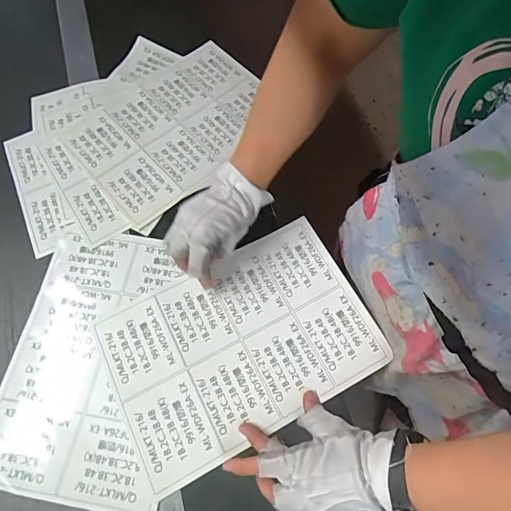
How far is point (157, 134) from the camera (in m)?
0.606
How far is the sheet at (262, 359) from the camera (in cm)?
48.3
